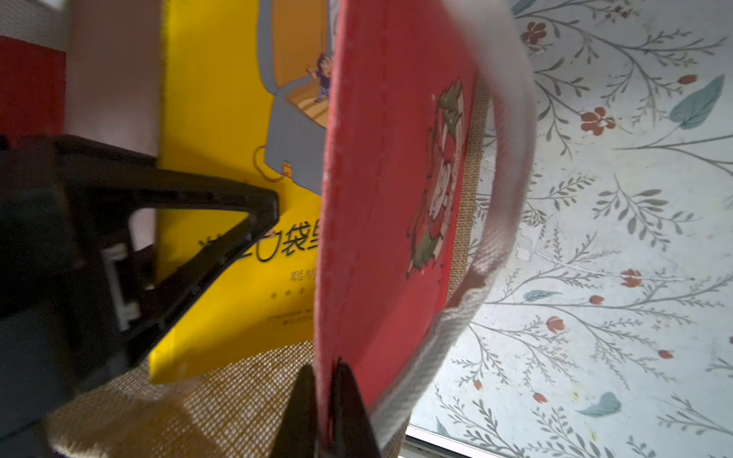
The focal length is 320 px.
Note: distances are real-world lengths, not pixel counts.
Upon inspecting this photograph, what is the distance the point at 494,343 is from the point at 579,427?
0.076 m

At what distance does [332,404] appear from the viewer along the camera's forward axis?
0.275ft

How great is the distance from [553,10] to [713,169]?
5.65 inches

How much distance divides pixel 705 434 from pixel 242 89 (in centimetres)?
34.7

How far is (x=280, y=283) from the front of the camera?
0.163m

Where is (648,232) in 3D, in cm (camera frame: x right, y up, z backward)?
(19.2, -0.1, -24.7)

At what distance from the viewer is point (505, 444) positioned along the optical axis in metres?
0.296

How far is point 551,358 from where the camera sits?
277 millimetres

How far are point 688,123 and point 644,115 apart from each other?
23 mm

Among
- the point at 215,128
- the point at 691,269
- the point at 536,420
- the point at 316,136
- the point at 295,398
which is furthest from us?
the point at 536,420

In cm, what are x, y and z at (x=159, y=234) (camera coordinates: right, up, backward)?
(-7.8, -0.2, -11.4)

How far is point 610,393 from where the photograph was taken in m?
0.266

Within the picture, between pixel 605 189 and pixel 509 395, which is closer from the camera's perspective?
pixel 605 189

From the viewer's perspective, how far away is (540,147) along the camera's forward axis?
26.3cm

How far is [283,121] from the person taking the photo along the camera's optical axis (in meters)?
0.134

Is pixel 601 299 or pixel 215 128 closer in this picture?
pixel 215 128

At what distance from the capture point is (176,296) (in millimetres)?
113

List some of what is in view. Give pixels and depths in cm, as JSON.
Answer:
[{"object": "yellow cartoon book", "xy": [222, 110], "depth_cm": 11.6}]
